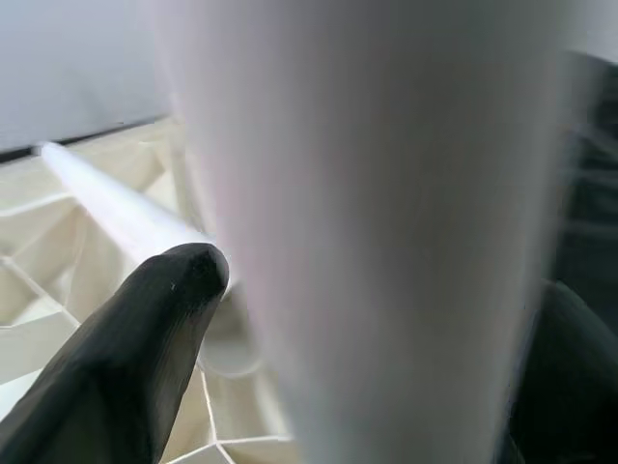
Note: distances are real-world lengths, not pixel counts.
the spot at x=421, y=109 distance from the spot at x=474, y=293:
0.031 m
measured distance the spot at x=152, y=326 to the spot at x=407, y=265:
0.045 m
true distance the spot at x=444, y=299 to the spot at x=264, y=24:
0.058 m
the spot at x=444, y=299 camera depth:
0.071 m
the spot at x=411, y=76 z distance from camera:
0.053 m
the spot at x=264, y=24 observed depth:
0.065 m
